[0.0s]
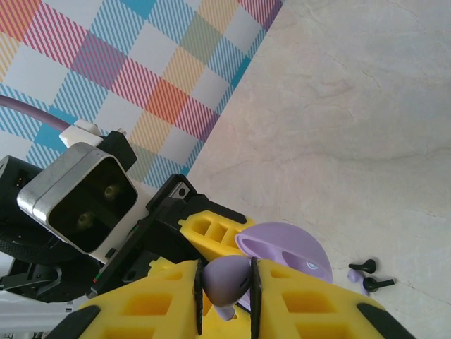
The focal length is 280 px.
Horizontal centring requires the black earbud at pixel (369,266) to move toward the left.
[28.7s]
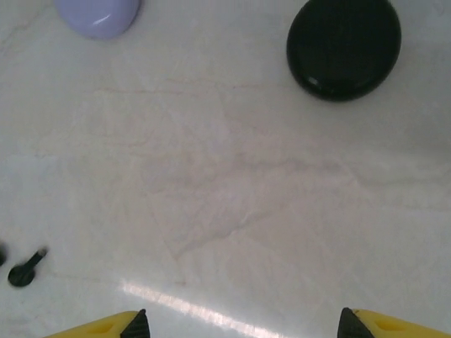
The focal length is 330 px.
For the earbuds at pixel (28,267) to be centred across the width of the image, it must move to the right.
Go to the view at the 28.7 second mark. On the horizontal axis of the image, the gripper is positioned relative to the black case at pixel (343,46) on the left.
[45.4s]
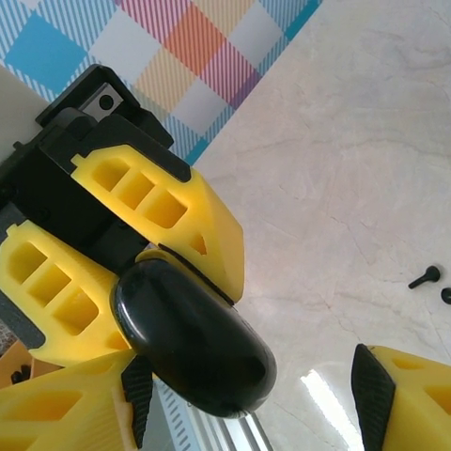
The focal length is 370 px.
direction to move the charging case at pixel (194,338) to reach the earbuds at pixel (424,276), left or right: right
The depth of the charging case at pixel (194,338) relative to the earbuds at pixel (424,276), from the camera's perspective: closer.
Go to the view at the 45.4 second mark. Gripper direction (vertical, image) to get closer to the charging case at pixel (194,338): up.
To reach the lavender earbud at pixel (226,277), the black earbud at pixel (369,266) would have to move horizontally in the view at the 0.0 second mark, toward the left.
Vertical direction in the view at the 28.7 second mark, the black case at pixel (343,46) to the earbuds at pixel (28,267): down.
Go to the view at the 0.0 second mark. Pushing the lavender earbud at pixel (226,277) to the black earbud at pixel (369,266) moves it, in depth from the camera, farther
